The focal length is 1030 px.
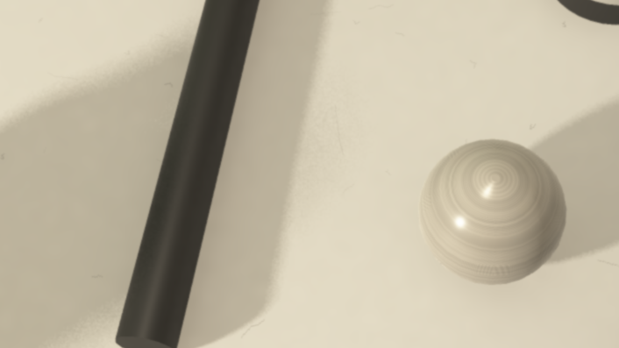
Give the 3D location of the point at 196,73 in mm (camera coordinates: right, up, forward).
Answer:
(-50, 44, 452)

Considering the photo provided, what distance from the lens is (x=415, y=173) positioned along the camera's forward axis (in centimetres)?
44.7

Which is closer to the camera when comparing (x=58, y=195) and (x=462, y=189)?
(x=462, y=189)

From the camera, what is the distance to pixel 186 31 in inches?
19.47

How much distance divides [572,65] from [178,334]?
21.2cm

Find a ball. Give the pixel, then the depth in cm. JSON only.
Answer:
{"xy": [492, 211], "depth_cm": 37.5}

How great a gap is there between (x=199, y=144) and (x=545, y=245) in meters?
0.149

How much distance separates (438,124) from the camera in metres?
0.457

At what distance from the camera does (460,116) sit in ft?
1.501

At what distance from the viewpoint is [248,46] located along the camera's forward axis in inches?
18.72

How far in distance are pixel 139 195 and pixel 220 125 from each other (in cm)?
4.9

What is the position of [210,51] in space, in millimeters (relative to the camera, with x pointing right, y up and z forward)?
(-44, 55, 456)

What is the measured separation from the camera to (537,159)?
390 millimetres

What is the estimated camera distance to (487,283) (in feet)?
1.303

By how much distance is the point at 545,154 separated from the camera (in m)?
0.445
